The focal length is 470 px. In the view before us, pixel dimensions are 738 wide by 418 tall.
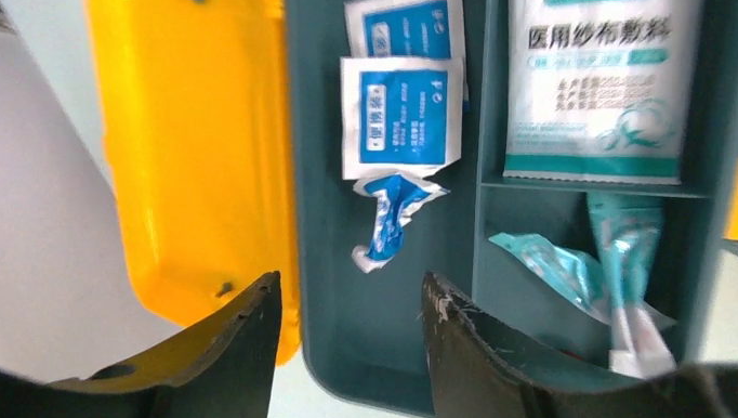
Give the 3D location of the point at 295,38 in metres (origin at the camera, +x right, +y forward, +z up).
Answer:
(-0.029, 0.187, 0.068)

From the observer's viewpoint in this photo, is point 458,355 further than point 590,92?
No

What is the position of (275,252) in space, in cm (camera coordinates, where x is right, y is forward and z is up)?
(-5.1, 25.1, -2.4)

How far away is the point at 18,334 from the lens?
1.118 ft

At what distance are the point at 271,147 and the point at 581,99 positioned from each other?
139 mm

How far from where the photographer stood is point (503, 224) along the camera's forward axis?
0.637 ft

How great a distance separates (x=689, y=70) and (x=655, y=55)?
0.039 ft

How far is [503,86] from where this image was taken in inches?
7.24

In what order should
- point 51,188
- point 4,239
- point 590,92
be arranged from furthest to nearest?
point 51,188, point 4,239, point 590,92

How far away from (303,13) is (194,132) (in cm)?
12.4

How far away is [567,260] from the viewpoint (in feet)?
0.590

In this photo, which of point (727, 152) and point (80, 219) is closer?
point (727, 152)

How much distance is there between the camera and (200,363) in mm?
76

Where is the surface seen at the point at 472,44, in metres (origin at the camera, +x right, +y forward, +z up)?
(0.040, 0.186, 0.064)

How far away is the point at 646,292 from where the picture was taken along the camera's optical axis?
177mm

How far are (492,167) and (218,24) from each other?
0.545 ft

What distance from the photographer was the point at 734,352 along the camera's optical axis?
0.180 meters

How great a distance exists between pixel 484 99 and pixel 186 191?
20.2 centimetres

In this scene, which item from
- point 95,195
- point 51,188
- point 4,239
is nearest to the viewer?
point 4,239

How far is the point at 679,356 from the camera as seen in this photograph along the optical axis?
16.5 centimetres

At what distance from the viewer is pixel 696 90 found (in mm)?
160

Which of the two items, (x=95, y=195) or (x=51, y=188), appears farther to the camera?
(x=95, y=195)

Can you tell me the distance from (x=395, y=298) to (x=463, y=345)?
0.135 meters
